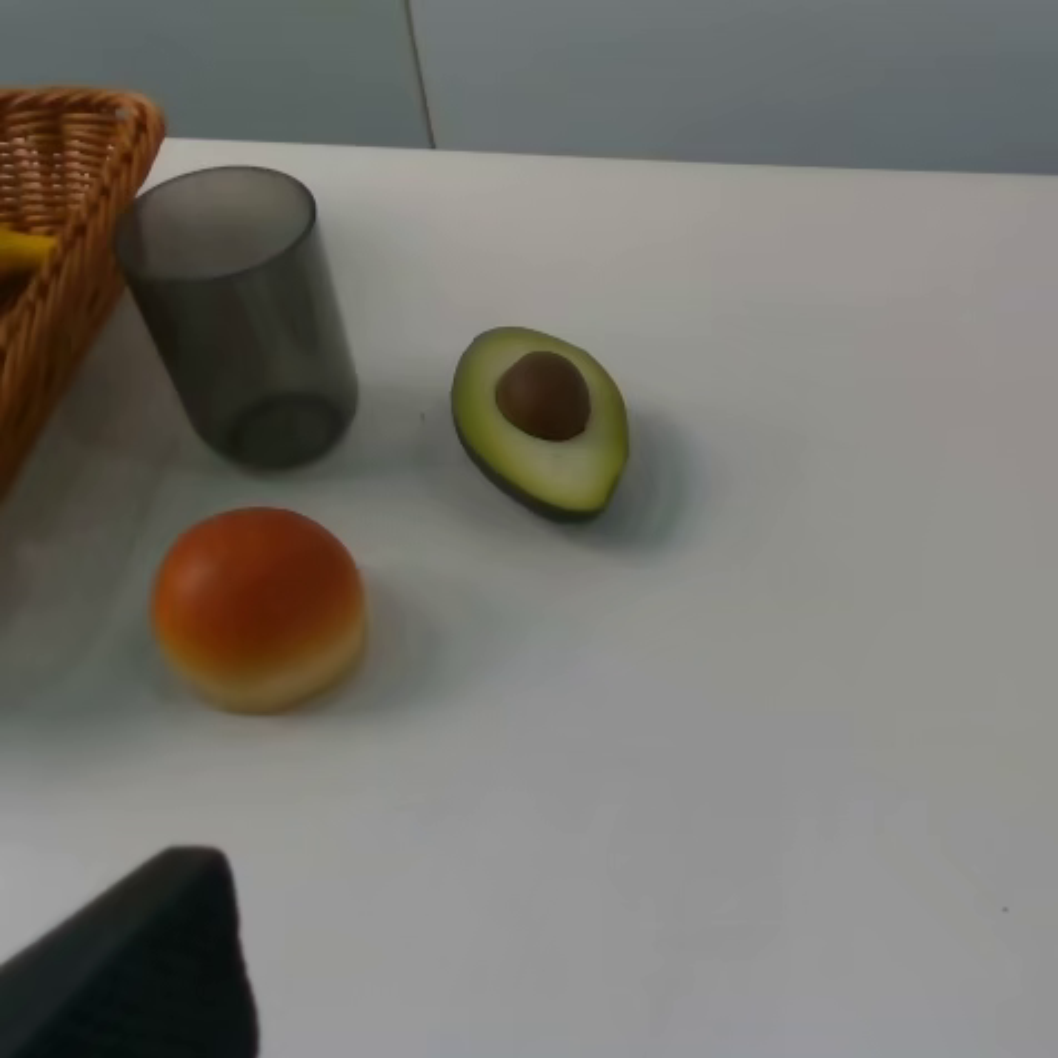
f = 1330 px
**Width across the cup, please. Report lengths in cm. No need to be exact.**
5 centimetres

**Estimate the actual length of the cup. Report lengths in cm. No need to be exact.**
9 centimetres

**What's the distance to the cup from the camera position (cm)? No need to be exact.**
36 centimetres

